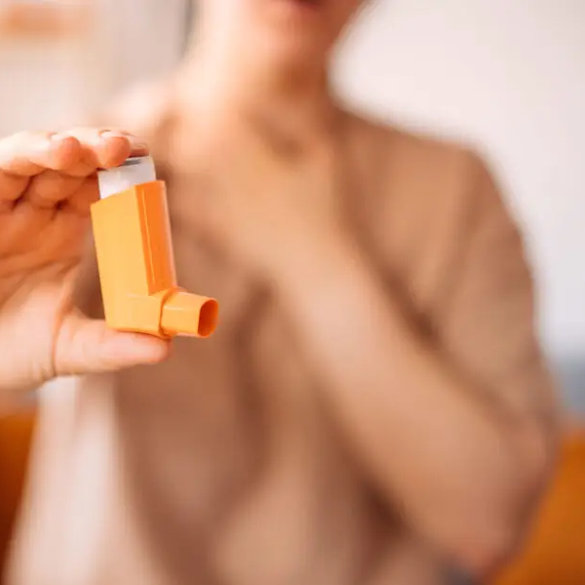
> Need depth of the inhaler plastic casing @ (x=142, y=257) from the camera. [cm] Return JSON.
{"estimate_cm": 43.4}
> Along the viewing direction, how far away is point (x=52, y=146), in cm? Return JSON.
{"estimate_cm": 42.4}
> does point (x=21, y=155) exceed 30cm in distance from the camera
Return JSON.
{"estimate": true}
